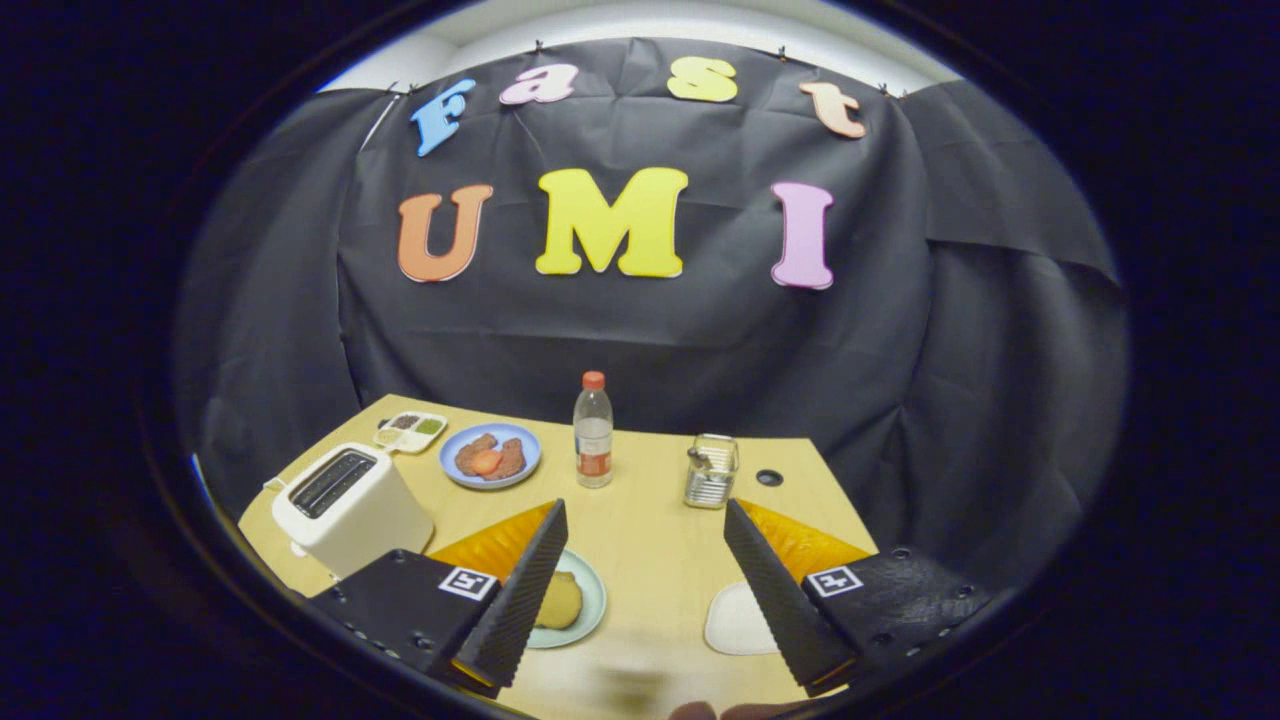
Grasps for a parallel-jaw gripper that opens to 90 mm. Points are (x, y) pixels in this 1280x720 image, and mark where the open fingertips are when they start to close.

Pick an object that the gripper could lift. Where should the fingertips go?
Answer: [[570, 392], [617, 391]]

